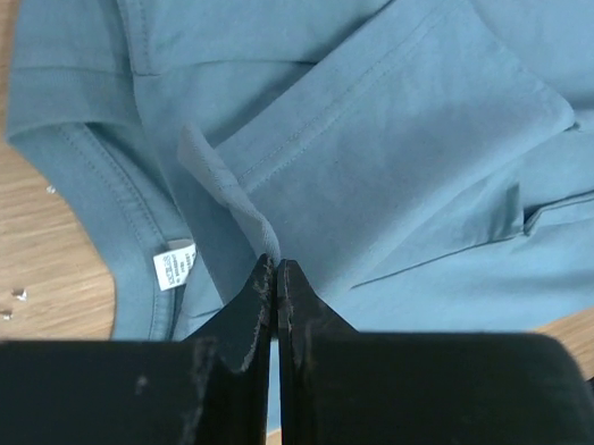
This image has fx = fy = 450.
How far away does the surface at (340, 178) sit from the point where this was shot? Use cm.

Depth: 21.8 cm.

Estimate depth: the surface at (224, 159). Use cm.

The surface at (224, 159) sits about 20.3 cm away.

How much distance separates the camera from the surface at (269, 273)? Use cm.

The depth is 12.6 cm.

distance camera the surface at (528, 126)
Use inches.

Its depth is about 9.8 in.

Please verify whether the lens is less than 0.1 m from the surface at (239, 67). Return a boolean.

False

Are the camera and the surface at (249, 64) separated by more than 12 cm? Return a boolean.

True

